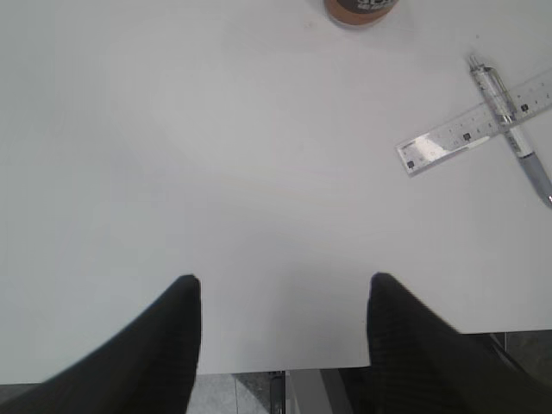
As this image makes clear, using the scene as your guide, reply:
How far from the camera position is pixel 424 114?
1.162 feet

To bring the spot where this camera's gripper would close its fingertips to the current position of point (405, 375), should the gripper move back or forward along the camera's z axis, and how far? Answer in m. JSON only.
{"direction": "back", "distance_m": 0.031}

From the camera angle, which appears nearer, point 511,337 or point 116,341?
point 116,341

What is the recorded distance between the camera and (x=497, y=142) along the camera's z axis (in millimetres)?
357

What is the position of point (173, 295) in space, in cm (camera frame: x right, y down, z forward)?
(-2.5, 2.5, 10.3)

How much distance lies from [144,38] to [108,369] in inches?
12.56

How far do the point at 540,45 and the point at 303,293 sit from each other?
286 millimetres

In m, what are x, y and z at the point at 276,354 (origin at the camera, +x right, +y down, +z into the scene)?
(0.000, 0.137, 0.362)

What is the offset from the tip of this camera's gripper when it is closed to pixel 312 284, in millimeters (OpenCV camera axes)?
(28, 45, 239)

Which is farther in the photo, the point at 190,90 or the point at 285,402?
the point at 285,402

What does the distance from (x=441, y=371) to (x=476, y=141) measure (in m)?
0.320

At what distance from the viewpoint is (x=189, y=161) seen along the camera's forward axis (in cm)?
34.9

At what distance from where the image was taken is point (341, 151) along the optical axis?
1.160 feet

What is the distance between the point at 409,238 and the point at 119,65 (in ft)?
0.909

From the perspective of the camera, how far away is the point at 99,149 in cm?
34.6

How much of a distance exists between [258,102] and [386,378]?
276 mm

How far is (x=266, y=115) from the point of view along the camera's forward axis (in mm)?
349

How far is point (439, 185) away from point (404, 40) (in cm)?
12.4

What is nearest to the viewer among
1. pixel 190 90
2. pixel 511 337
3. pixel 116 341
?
pixel 116 341

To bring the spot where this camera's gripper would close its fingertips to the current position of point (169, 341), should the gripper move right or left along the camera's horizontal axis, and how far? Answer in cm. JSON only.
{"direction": "left", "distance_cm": 2.5}

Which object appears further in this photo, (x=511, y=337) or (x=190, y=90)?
(x=511, y=337)

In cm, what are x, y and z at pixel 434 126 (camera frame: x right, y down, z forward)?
(13.1, -5.6, 35.5)

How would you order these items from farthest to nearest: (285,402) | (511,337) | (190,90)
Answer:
(511,337)
(285,402)
(190,90)

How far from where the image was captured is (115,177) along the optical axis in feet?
1.142

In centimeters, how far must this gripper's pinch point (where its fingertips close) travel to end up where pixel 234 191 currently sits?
23.7

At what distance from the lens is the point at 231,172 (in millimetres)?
351

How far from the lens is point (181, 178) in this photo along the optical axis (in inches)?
13.78
